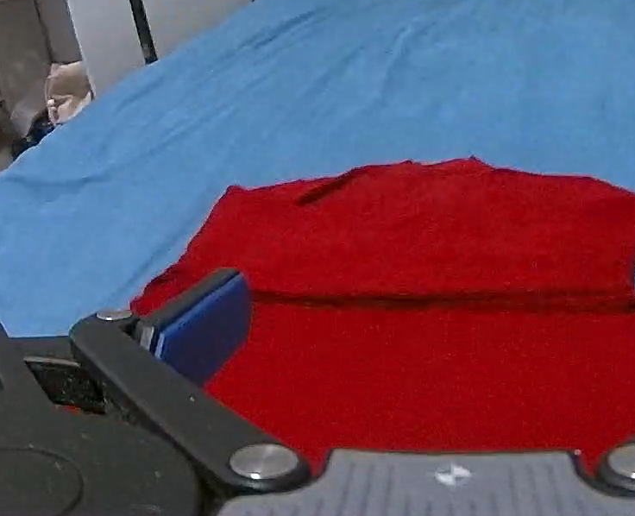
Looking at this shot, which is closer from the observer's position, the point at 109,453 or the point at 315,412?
the point at 109,453

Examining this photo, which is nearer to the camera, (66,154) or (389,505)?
(389,505)

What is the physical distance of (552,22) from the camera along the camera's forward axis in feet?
3.33

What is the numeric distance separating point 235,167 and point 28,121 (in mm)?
880

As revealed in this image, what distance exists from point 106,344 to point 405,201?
533 mm

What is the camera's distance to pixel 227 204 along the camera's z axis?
0.68 metres

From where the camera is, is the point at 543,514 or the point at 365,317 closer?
the point at 543,514

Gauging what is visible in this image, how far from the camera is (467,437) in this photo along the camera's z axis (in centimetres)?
36.5

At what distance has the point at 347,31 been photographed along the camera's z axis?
3.890 feet

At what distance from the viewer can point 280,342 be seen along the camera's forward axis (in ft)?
1.57

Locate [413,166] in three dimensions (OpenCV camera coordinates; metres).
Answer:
(0.101, -0.096, 0.668)

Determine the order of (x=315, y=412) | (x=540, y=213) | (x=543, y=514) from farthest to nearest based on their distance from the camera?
1. (x=540, y=213)
2. (x=315, y=412)
3. (x=543, y=514)

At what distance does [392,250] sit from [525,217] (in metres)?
0.12

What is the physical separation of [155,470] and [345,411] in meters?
0.35

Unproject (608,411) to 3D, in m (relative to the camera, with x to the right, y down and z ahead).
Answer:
(0.169, 0.098, 0.353)

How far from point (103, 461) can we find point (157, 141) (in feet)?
2.80

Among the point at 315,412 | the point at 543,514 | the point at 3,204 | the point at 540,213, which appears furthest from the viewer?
the point at 3,204

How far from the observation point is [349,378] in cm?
43.2

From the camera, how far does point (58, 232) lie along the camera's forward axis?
694mm

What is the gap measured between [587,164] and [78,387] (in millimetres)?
602

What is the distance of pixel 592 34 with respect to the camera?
36.66 inches

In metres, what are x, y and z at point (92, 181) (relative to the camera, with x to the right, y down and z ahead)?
(-0.294, -0.087, 0.795)

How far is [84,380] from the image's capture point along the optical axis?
3.62 inches
